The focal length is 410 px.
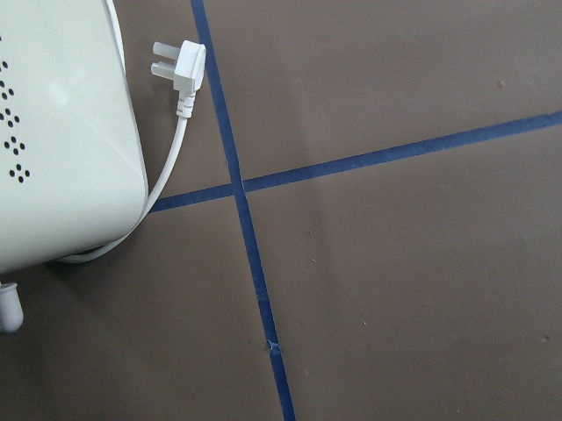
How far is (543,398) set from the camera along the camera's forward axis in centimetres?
30.8

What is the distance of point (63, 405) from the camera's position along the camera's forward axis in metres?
0.372

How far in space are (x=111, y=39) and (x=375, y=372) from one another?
0.330 metres

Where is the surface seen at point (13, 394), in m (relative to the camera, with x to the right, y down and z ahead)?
(-0.250, 0.170, 0.379)

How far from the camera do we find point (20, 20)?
212mm

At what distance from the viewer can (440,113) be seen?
0.301 meters

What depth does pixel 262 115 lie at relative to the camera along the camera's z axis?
32.1 centimetres

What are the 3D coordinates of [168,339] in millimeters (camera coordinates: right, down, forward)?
(-97, 109, 350)

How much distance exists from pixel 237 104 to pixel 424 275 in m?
0.197

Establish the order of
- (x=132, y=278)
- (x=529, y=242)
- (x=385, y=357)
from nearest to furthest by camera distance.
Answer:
1. (x=529, y=242)
2. (x=385, y=357)
3. (x=132, y=278)

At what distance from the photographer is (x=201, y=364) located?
0.348 m

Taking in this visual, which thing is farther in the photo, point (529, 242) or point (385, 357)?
point (385, 357)

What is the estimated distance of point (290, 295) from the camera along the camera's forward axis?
1.084ft

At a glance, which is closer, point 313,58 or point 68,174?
point 68,174

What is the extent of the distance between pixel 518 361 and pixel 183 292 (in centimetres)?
26.8

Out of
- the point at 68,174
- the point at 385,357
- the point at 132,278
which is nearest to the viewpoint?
the point at 68,174

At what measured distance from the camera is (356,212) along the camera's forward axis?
316mm

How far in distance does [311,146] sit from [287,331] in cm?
15.0

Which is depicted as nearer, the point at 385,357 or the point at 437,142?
the point at 437,142

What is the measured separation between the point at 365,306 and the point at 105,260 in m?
0.222

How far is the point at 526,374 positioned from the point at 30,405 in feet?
1.407

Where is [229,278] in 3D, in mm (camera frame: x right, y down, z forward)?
(-43, 54, 337)

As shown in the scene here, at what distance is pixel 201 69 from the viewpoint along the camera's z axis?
30.6 cm
